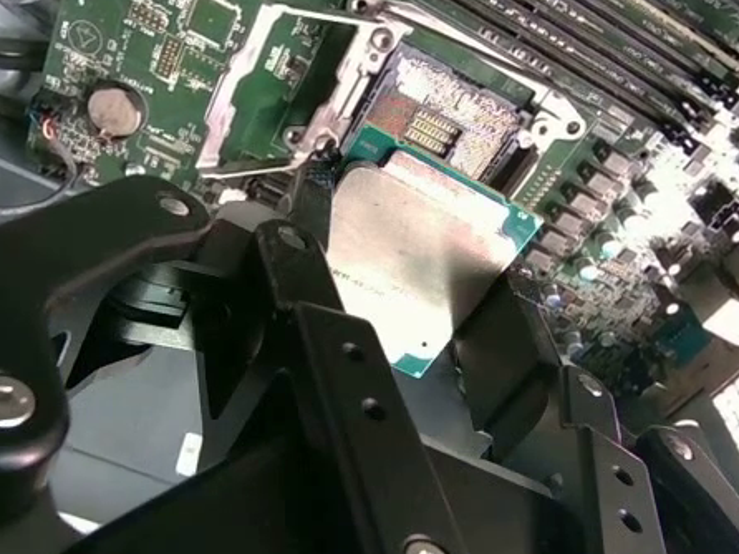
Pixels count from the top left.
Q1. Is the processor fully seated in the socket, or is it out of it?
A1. Out of the socket

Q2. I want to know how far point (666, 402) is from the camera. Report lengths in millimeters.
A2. 309 millimetres.

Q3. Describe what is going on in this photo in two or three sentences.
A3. A black robotic gripper is holding a processor with a metal lid over a circuit board. The processor is next to a socket with a metal frame around it. Memory slots, a coin battery and many small components are also on the board.

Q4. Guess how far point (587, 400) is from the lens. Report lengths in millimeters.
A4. 118 millimetres.

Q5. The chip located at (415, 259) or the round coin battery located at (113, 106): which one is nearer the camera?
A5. The chip.

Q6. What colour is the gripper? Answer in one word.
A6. Black

